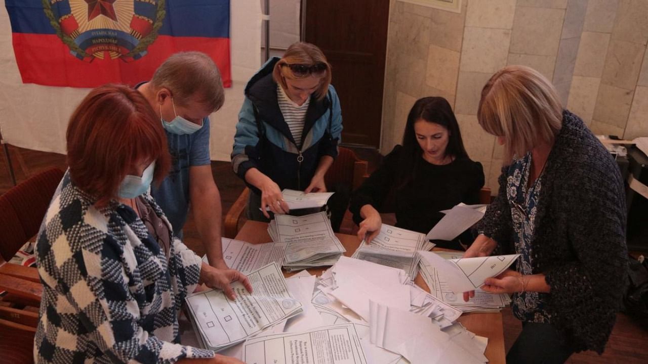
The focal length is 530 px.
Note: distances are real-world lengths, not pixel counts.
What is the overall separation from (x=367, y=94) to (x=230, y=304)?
3954 millimetres

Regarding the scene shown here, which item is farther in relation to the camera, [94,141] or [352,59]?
[352,59]

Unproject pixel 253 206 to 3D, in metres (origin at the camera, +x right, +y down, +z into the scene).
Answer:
(-0.33, 0.12, 2.49)

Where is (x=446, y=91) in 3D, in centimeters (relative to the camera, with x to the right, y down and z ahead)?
(94, -70, 405)

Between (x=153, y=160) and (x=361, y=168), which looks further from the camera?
(x=361, y=168)

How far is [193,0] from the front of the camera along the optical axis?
333 cm

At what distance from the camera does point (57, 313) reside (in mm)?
1112

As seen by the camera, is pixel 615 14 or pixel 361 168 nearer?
pixel 361 168

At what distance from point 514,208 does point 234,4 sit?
7.50ft

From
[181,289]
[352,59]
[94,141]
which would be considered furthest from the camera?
[352,59]

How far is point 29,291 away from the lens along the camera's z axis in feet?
6.06

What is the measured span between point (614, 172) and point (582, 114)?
9.74ft

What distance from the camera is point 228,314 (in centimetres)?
160

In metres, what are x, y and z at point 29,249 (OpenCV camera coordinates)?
(-1.63, 0.38, 2.92)

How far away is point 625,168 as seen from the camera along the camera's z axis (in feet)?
11.8

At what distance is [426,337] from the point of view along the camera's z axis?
1.58 metres

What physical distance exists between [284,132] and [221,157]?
161 cm

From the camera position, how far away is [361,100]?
5.35 m

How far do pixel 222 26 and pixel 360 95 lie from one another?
2.22 meters

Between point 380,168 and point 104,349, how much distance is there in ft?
5.48

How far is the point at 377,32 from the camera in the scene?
504cm

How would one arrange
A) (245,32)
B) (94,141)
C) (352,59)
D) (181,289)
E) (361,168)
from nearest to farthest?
(94,141), (181,289), (361,168), (245,32), (352,59)

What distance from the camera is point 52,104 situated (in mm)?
3812
